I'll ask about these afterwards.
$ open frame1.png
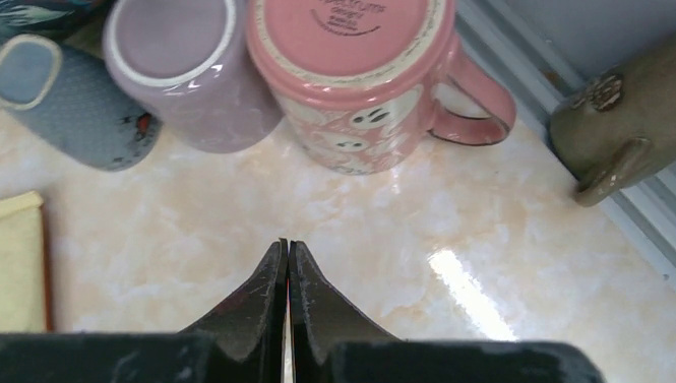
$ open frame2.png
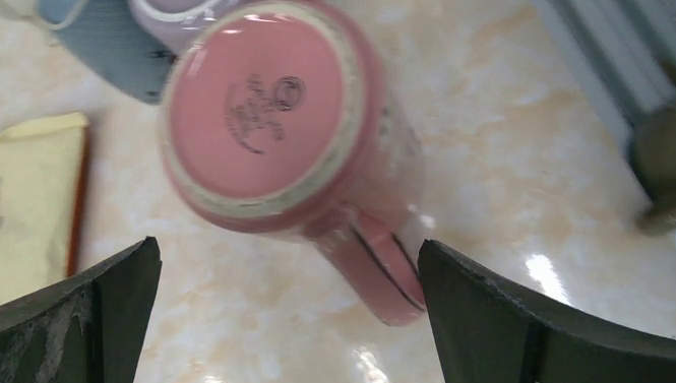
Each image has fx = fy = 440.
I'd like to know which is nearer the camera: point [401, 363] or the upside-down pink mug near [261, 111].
Of point [401, 363] and the upside-down pink mug near [261, 111], the lower depth value goes to the upside-down pink mug near [261, 111].
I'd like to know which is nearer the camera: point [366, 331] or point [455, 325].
When point [366, 331] and point [455, 325] are compared by distance to the camera, the closer is point [455, 325].
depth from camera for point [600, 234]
Along the camera's viewing axis, point [600, 234] is 215 millimetres out.
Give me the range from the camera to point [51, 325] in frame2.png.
Point [51, 325] in frame2.png is at a depth of 79 millimetres.
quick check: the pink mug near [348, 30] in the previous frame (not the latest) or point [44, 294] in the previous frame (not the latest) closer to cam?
Depth-wise, of the pink mug near [348, 30] in the previous frame (not the latest) and point [44, 294] in the previous frame (not the latest), the nearer is the pink mug near [348, 30] in the previous frame (not the latest).
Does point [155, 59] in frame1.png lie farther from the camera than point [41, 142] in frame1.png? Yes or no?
No.
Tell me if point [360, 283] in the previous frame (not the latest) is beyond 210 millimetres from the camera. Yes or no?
Yes.
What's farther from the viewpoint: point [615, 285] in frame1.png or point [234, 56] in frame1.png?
Between point [234, 56] in frame1.png and point [615, 285] in frame1.png, the one that lies farther from the camera is point [615, 285] in frame1.png.
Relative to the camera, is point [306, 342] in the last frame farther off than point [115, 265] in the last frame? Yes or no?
Yes.
